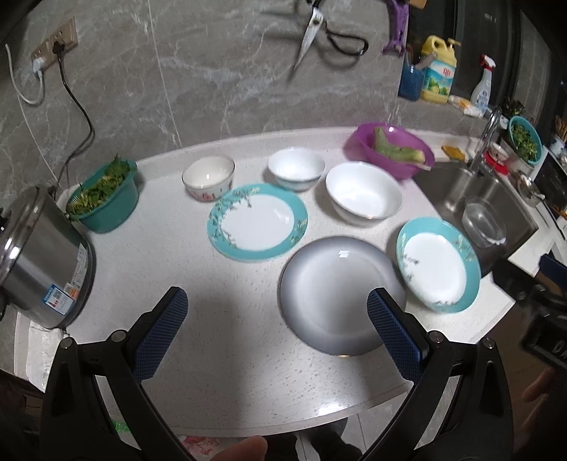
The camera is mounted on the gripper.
Between the point at (133, 216) and the point at (390, 395), which is further from where the shot was taken?
Options: the point at (133, 216) | the point at (390, 395)
the point at (133, 216)
What's the distance to the point at (246, 401) from the camera position?
Options: 44.6 centimetres | 31.8 centimetres | 22.7 centimetres | 16.2 centimetres
22.7 centimetres
Which is farther from the spot the photo was taken from, the point at (110, 264) or the point at (271, 116)?
Options: the point at (271, 116) | the point at (110, 264)
the point at (271, 116)
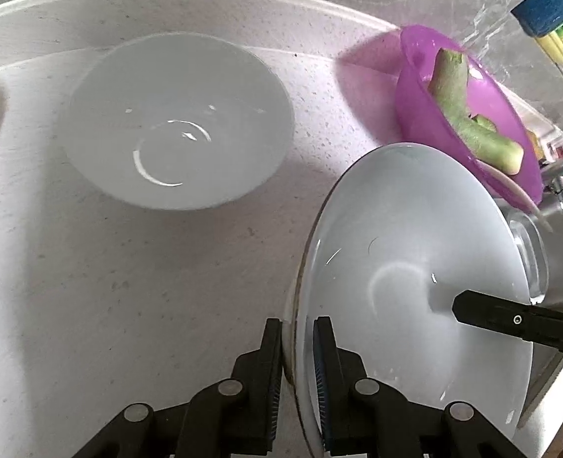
Between the point at (389, 266) and the point at (273, 221), which is further from where the shot was taken?
Options: the point at (389, 266) | the point at (273, 221)
the point at (273, 221)
What's the distance to the point at (120, 253) from the camera position?
Options: 7.1 centimetres | 3.3 centimetres | 15.4 centimetres
15.4 centimetres
Which is farther from the spot the photo was taken from, the point at (178, 138) or the point at (334, 169)?
Options: the point at (178, 138) | the point at (334, 169)
the point at (334, 169)
